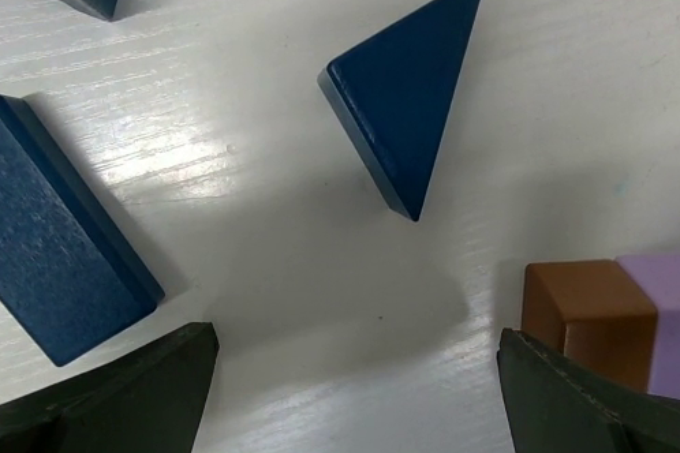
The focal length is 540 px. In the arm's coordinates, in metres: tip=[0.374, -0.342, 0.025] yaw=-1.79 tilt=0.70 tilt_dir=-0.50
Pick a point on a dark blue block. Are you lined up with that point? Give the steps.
Dark blue block: at (17, 209)
Where the gripper would land if lowered vertically: (345, 328)
Error right in the image ≈ -0.079 m
Error up in the image ≈ 0.037 m
Image right, in the arm's axes = (cos(yaw), sin(yaw)) = (cos(-1.79), sin(-1.79)) = (-0.217, -0.976)
Image up, in the arm's axes = (-sin(yaw), cos(yaw)) = (0.976, -0.217)
Move = error right × image right + error up × image up = -0.079 × (-0.217, -0.976) + 0.037 × (0.976, -0.217) = (0.053, 0.069) m
Target = tip + move = (0.374, -0.342) + (0.053, 0.069) = (0.427, -0.273) m
Length of the move = √(0.053² + 0.069²) = 0.087 m
Lined up (within 0.02 m)? 0.087 ≥ 0.02, so no
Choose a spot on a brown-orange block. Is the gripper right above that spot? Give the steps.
Brown-orange block: at (587, 311)
Where the gripper would land if lowered vertically: (345, 328)
Error right in the image ≈ 0.063 m
Error up in the image ≈ 0.008 m
Image right, in the arm's axes = (cos(yaw), sin(yaw)) = (cos(-1.79), sin(-1.79)) = (-0.217, -0.976)
Image up, in the arm's axes = (-sin(yaw), cos(yaw)) = (0.976, -0.217)
Move = error right × image right + error up × image up = 0.063 × (-0.217, -0.976) + 0.008 × (0.976, -0.217) = (-0.006, -0.063) m
Target = tip + move = (0.374, -0.342) + (-0.006, -0.063) = (0.368, -0.405) m
Length of the move = √((-0.006)² + (-0.063)²) = 0.063 m
Lined up (within 0.02 m)? 0.063 ≥ 0.02, so no
